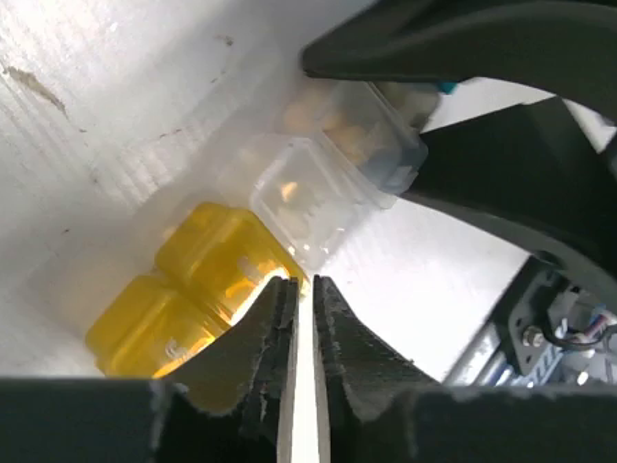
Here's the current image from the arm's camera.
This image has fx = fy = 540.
pixel column 114, row 392 depth (from camera) = 3.4 centimetres
pixel column 488, row 42 distance from lens = 11.6 centimetres
depth order pixel column 499, row 301 vs pixel column 245, row 138 - farther = Pixel column 499, row 301
